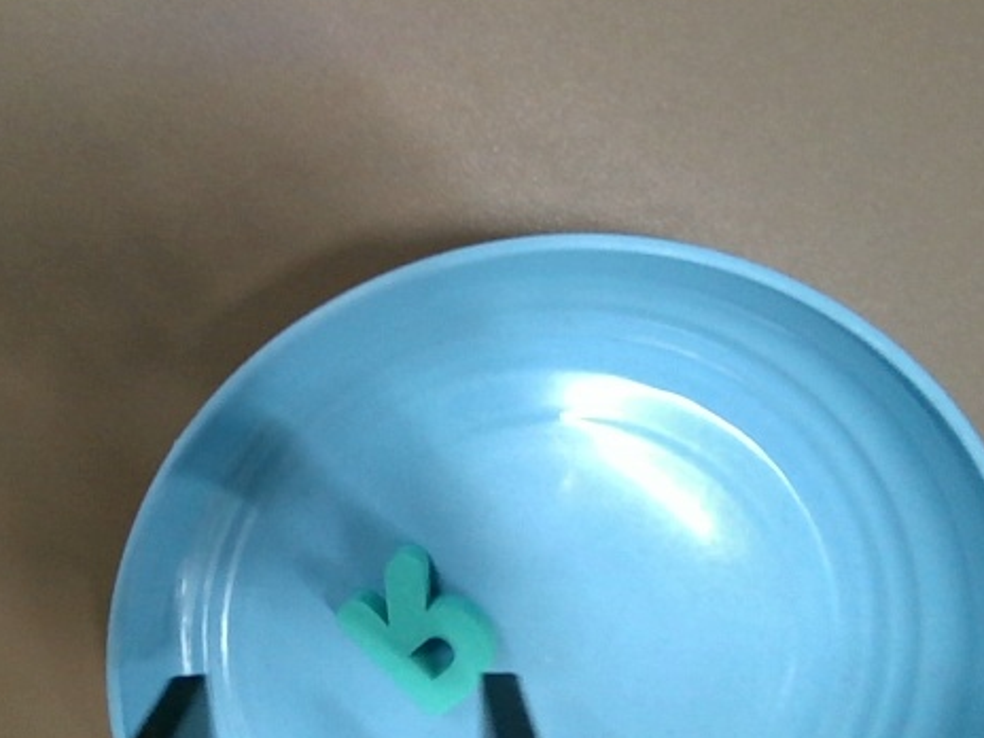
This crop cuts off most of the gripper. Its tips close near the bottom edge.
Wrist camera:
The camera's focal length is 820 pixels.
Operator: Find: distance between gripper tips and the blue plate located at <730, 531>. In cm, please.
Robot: 9.3
